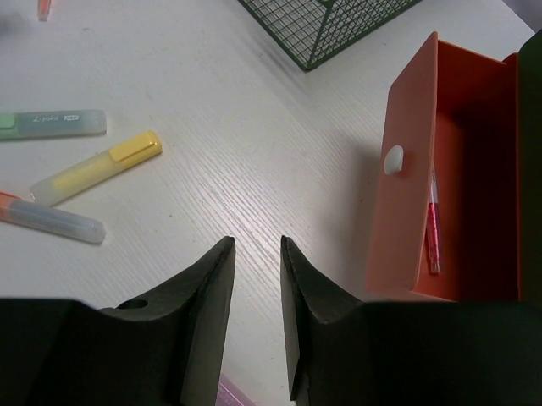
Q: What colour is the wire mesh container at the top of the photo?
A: Dark green
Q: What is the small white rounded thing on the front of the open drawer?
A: A drawer knob
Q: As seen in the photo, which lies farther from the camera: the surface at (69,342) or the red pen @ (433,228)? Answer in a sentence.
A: Ranking the surface at (69,342) and the red pen @ (433,228) by depth, the farther comes out as the red pen @ (433,228).
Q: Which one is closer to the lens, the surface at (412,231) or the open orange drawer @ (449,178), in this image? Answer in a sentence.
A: In the depth comparison of the surface at (412,231) and the open orange drawer @ (449,178), the closer one is the surface at (412,231).
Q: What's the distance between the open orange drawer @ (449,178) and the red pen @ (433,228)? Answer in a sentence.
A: The open orange drawer @ (449,178) and the red pen @ (433,228) sit about 2.0 inches from each other.
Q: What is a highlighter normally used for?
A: It is used to mark important text with bright, see-through ink.
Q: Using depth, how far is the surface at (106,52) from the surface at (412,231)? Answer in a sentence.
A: The distance from the surface at (106,52) to the surface at (412,231) is 13.6 inches.
